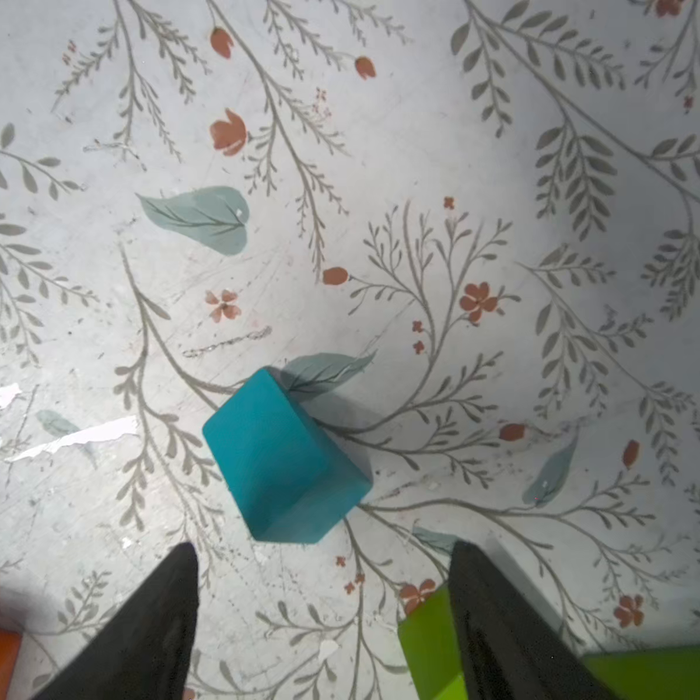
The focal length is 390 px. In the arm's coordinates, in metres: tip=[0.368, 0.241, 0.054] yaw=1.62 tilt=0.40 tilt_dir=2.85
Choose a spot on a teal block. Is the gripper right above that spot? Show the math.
Teal block: at (294, 482)
Going straight down, the gripper lands at: (318, 507)
Error right in the image ~ -0.008 m
Error up in the image ~ 0.013 m
Image right, in the arm's axes = (cos(yaw), sin(yaw)) = (cos(1.62), sin(1.62)) = (-0.049, 0.999)
Image up, in the arm's axes = (-sin(yaw), cos(yaw)) = (-0.999, -0.049)
Move = error right * image right + error up * image up = -0.008 * (-0.049, 0.999) + 0.013 * (-0.999, -0.049) = (-0.013, -0.009) m
Target = tip + move = (0.368, 0.241) + (-0.013, -0.009) = (0.355, 0.232) m
Length of the move = sqrt((-0.013)**2 + (-0.009)**2) = 0.016 m
Lined up (within 0.02 m)? 0.016 < 0.02, so yes
